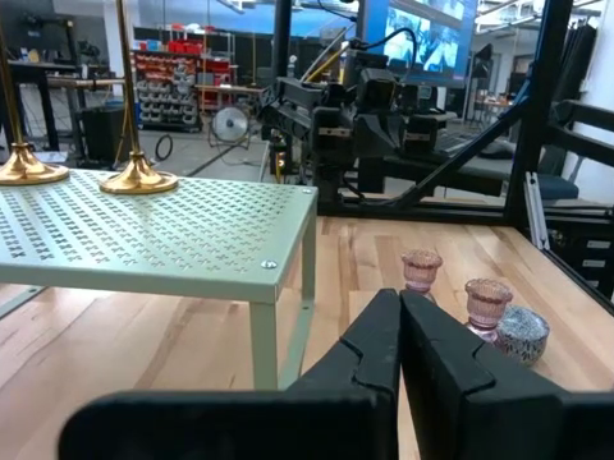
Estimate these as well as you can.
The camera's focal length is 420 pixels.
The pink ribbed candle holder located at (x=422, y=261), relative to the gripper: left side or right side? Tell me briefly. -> Right, I think.
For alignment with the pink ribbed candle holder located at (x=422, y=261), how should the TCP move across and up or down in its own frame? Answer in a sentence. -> It's 4.4 centimeters right and 9.6 centimeters down in the gripper's frame.
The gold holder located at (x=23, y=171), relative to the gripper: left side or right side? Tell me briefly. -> Left, I think.
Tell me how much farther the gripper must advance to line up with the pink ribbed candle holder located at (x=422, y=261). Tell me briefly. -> Roughly 24.8 centimeters ahead of the tips.
